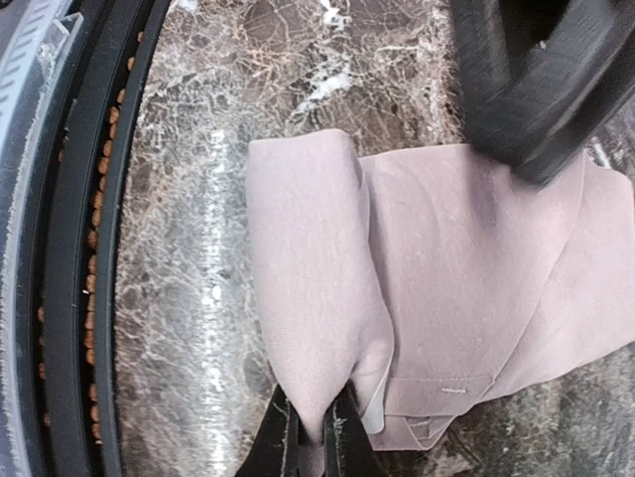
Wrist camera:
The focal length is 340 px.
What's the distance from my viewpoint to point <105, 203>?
12.1 centimetres
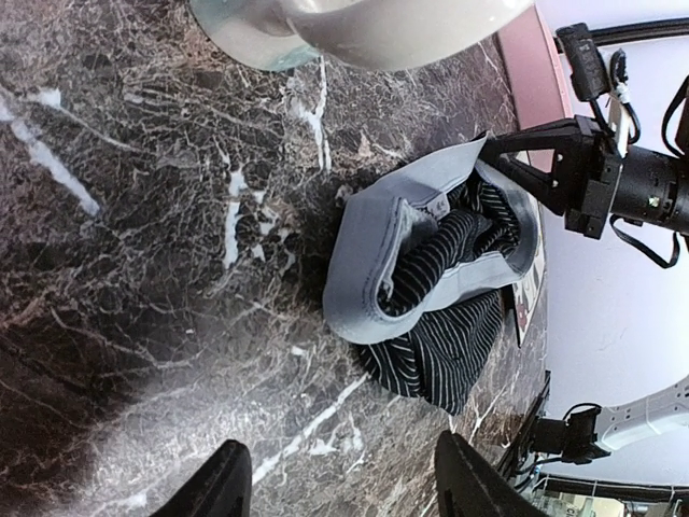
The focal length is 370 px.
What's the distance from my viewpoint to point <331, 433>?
17.7 centimetres
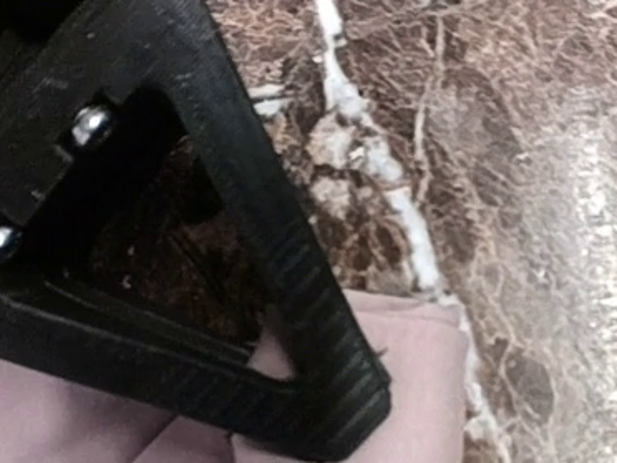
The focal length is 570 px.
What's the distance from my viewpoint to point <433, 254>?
12.2 centimetres
